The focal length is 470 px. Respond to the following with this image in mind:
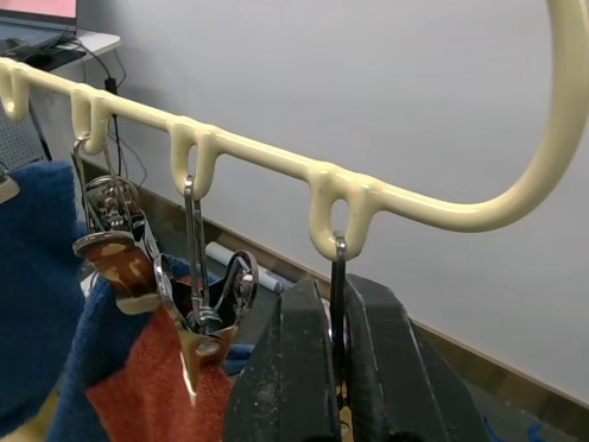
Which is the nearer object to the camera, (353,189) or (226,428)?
(226,428)

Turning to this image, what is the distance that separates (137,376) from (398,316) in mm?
107

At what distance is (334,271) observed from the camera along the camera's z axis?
0.10m

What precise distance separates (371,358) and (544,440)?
109.0cm

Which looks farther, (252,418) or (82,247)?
(82,247)

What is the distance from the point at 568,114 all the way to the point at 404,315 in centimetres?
4.2

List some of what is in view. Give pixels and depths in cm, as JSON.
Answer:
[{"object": "end clip", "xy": [335, 305], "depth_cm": 9.2}]

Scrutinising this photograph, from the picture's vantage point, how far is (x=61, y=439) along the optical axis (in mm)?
173

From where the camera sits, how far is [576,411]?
2.993 ft

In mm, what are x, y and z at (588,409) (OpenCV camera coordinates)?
(583, 373, 894)

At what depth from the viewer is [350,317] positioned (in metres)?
0.08

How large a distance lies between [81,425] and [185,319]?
89mm

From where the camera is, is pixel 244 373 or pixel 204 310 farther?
pixel 204 310

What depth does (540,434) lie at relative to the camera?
94.3cm

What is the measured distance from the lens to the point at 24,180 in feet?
0.64

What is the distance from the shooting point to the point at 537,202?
0.08m

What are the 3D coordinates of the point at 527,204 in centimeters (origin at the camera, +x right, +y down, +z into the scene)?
(4.1, -0.3, 8.1)

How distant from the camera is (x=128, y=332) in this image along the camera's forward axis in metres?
0.15
